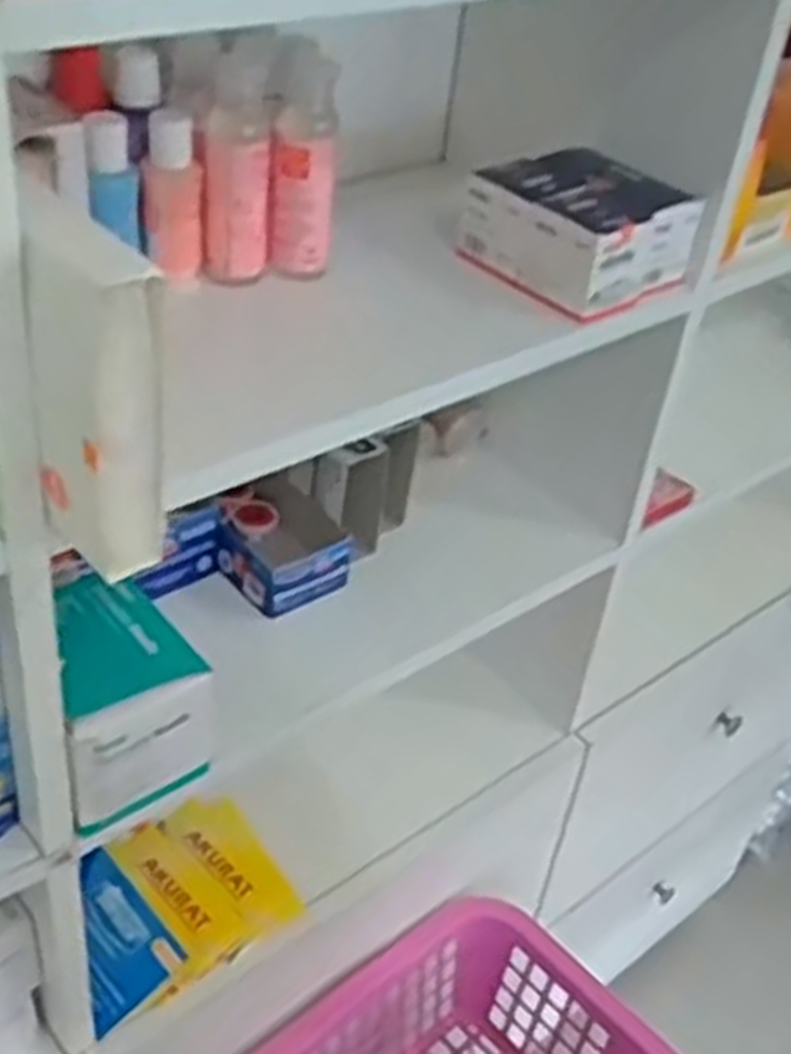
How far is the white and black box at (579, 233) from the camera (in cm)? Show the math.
Opposite edges: (468, 180), (684, 277)
Real size: about 15.4 cm
Apparent size = sqrt((684 - 468)^2 + (277 - 180)^2) = 237 px
Focal length: about 1170 px
Distance from the camera = focal length * real size / apparent size = 1170 * 15.4 / 237 = 76.0 cm
